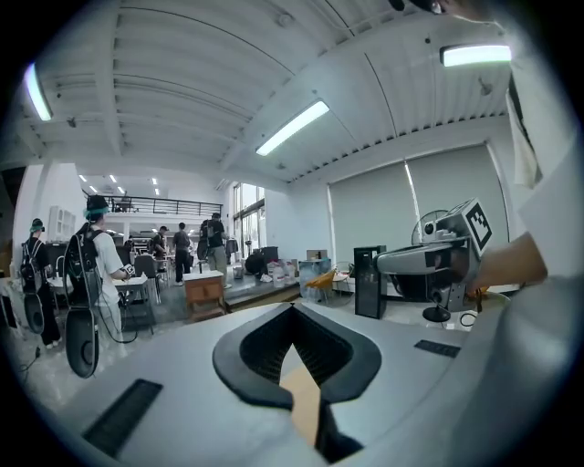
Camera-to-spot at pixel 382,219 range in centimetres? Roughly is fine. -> 257
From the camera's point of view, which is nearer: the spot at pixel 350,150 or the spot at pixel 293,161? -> spot at pixel 350,150
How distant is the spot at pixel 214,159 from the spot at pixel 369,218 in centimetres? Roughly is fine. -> 353
